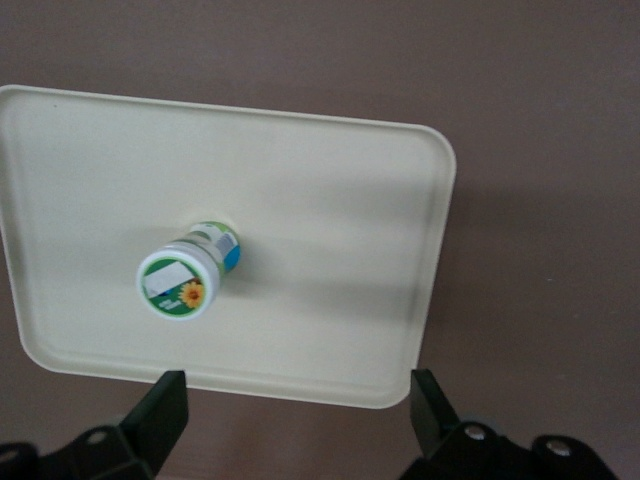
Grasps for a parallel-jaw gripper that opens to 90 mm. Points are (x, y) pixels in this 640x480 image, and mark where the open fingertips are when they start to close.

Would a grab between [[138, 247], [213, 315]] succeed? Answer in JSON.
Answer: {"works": true}

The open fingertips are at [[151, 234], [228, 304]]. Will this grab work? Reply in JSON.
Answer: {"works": true}

